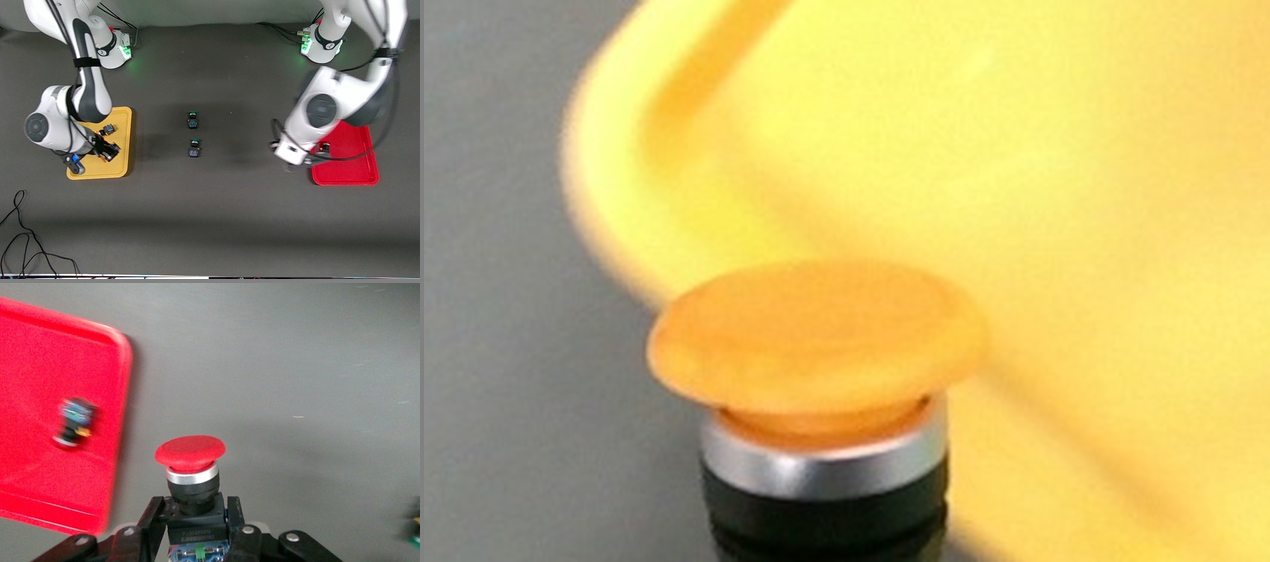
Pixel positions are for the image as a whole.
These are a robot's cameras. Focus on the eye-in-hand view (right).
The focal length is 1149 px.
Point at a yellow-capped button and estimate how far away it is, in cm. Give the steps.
Pixel: (816, 341)
Endpoints: (647, 355), (981, 355)
Span in the image = 981 - 647 = 334 px
Actual span ≈ 3.8 cm
Depth = focal length · actual span / span in the image = 1149 · 3.8 / 334 = 13.1 cm
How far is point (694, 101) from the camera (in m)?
0.268
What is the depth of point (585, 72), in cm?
27.7
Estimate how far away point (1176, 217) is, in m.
0.292
